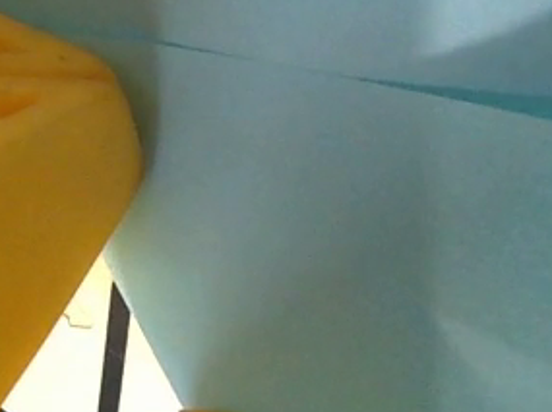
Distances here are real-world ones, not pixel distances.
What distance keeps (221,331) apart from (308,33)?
39 millimetres

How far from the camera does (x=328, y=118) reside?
80 millimetres

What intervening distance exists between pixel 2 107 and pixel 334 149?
0.035 m

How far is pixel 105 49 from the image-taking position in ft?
0.308

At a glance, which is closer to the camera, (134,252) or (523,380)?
(523,380)

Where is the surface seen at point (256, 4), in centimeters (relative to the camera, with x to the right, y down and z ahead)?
(-0.2, -2.1, 8.1)

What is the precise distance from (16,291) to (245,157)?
0.029m

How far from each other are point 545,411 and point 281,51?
43 millimetres

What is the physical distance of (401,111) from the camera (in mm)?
76

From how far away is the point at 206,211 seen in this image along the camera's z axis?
9.2 centimetres

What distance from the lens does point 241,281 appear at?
3.63 inches

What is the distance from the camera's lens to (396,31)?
0.243 ft

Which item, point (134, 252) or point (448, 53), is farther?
point (134, 252)

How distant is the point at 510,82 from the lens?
0.070 metres

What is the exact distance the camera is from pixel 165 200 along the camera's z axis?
0.312 ft

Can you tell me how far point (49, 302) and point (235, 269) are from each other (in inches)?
0.89

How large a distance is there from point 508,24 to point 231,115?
0.031m

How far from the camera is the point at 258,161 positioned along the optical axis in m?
0.086

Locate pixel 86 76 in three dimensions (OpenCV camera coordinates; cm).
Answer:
(-2.2, -1.5, 8.4)

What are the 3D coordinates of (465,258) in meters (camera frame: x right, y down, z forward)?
(0.018, 0.005, 0.077)
